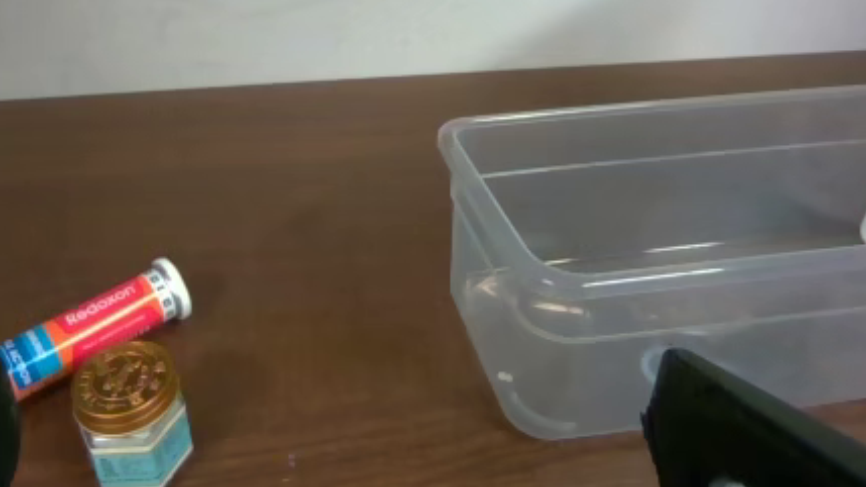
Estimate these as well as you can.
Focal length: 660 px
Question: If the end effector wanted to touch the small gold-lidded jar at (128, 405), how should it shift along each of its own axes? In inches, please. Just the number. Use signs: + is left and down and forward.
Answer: (+3, +5, +4)

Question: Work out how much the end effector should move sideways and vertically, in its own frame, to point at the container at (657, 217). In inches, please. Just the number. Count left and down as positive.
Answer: (-7, +5)

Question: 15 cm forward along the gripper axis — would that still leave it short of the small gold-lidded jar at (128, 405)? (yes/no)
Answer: no

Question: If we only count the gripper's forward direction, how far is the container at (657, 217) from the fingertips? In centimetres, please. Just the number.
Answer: 25

